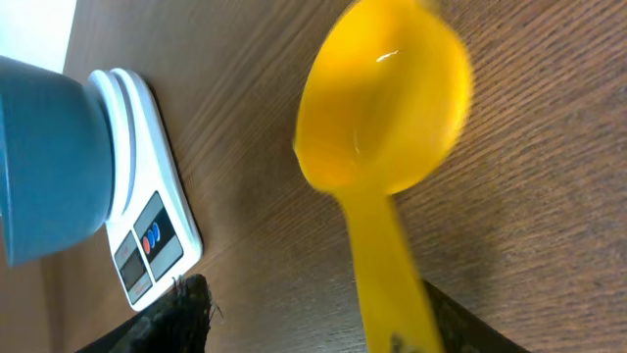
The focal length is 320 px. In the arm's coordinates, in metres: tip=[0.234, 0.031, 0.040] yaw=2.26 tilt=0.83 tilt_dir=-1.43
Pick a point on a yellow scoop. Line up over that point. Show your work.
Yellow scoop: at (386, 102)
Where the gripper would land: (393, 257)
Error right in the picture ~ 0.000 m
Error up in the picture ~ 0.062 m
Picture right, in the arm's axes = (cos(yaw), sin(yaw)) = (cos(2.26), sin(2.26)) = (-0.636, 0.772)
Picture up, in the arm's axes = (-sin(yaw), cos(yaw)) = (-0.772, -0.636)
Move = error right * picture right + error up * picture up = 0.000 * (-0.636, 0.772) + 0.062 * (-0.772, -0.636) = (-0.048, -0.039) m
Target = tip + move = (0.234, 0.031) + (-0.048, -0.039) = (0.186, -0.008) m
Length of the move = sqrt((-0.048)**2 + (-0.039)**2) = 0.062 m
Lined up before the move (within 0.02 m)? 0.062 >= 0.02, so no
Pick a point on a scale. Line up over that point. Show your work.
Scale: at (155, 243)
Where the gripper would land: (393, 257)
Error right in the picture ~ -0.204 m
Error up in the picture ~ -0.025 m, after correcting for the viewing angle (in raw pixels, the point is above the landing spot)
Picture right, in the arm's axes = (cos(yaw), sin(yaw)) = (cos(2.26), sin(2.26)) = (-0.636, 0.772)
Picture up, in the arm's axes = (-sin(yaw), cos(yaw)) = (-0.772, -0.636)
Move = error right * picture right + error up * picture up = -0.204 * (-0.636, 0.772) + (-0.025) * (-0.772, -0.636) = (0.149, -0.142) m
Target = tip + move = (0.234, 0.031) + (0.149, -0.142) = (0.383, -0.111) m
Length of the move = sqrt(0.149**2 + (-0.142)**2) = 0.206 m
Lined up before the move (within 0.02 m)? 0.206 >= 0.02, so no
